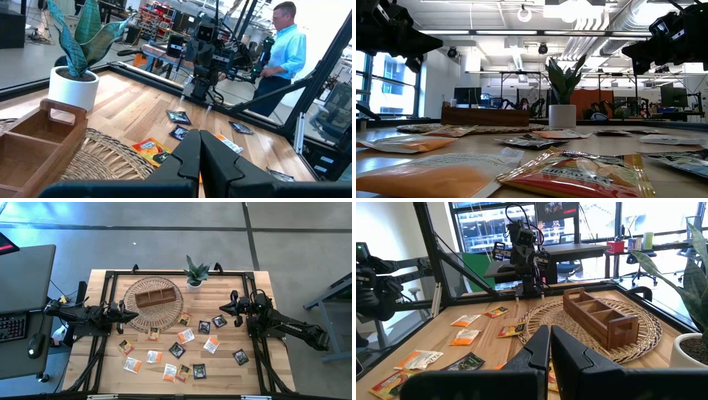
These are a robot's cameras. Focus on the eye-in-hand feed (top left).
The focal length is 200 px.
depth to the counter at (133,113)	51 cm.
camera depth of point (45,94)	47 cm.
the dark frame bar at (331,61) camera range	60 cm.
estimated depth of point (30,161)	27 cm.
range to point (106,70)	78 cm.
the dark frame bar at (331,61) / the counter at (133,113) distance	62 cm.
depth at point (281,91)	70 cm.
